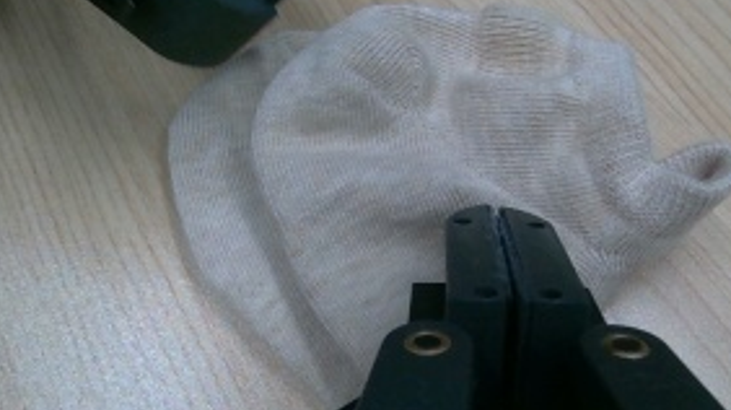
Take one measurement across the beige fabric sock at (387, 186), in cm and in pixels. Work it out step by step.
Actual size ~ 9.0 cm
Opposite edges: (197, 261), (639, 89)
Apparent size = sqrt((639 - 197)**2 + (261 - 89)**2) = 474 px
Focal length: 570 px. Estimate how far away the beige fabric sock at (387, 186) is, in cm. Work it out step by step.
Depth = focal length * actual size / apparent size = 570 * 9.0 / 474 = 10.8 cm
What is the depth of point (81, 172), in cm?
12.1
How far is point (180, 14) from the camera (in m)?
0.10
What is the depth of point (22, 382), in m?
0.10
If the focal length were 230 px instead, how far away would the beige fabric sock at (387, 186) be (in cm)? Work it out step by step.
Depth = focal length * actual size / apparent size = 230 * 9.0 / 474 = 4.4 cm
